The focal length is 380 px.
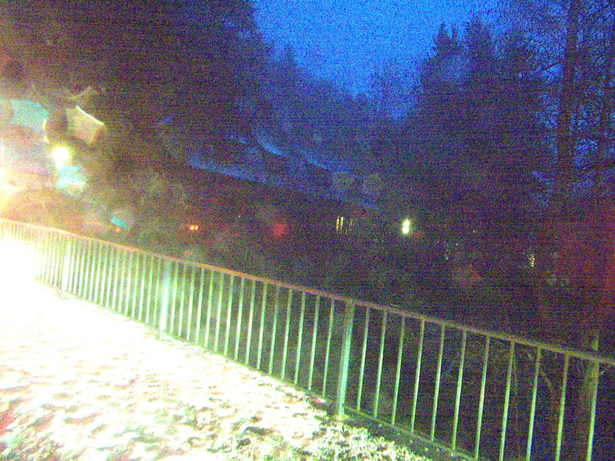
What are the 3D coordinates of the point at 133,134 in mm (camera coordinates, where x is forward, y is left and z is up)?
(11524, 5079, 2699)

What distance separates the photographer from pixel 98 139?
1102cm

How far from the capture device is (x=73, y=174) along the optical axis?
44.1ft

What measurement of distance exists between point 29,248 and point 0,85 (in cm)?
780

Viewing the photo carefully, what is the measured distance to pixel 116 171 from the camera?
1147 centimetres

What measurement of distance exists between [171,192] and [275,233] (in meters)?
11.0

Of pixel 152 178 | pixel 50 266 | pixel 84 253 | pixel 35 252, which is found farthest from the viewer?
pixel 152 178

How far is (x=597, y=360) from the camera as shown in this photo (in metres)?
8.07

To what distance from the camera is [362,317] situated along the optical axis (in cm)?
2285

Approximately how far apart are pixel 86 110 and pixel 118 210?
7.01 m

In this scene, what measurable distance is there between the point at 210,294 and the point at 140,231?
327 centimetres

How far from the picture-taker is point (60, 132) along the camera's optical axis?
1712cm

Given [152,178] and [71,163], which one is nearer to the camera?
[152,178]

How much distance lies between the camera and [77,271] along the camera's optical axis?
5.59 meters

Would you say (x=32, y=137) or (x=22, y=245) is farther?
(x=32, y=137)

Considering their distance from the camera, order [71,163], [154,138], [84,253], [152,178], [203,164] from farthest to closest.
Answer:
[203,164] > [71,163] > [154,138] > [152,178] > [84,253]

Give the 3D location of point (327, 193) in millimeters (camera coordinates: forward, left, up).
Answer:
(16265, -892, 1544)

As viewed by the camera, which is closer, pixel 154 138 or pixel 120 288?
pixel 120 288

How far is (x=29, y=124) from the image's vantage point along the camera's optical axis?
13.7m

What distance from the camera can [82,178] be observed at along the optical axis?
1388 cm

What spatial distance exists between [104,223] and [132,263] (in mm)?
7392

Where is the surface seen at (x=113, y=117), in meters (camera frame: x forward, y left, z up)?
(13.90, 6.83, 3.83)

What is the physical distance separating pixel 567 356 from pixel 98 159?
1554 centimetres
